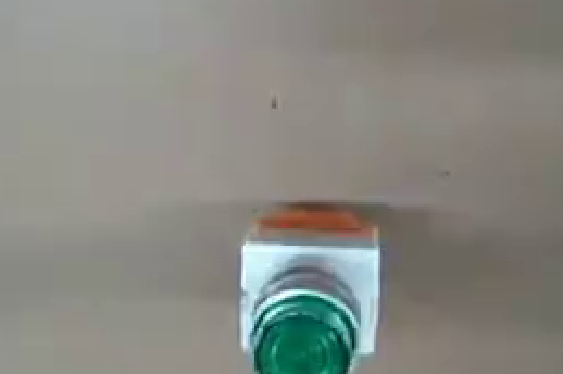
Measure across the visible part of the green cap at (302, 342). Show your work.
True size ≈ 2.3 cm
Endpoints: (255, 342), (353, 342)
Size in pixels = 353 − 255 = 98 px
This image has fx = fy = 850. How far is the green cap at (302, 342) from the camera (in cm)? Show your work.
Distance = focal length × true size ÷ size in pixels = 850 × 2.3 ÷ 98 = 19.9 cm
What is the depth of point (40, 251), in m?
0.27
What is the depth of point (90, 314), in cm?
27.2
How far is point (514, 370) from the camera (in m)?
0.28
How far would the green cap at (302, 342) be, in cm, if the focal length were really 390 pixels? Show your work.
Distance = focal length × true size ÷ size in pixels = 390 × 2.3 ÷ 98 = 9.2 cm
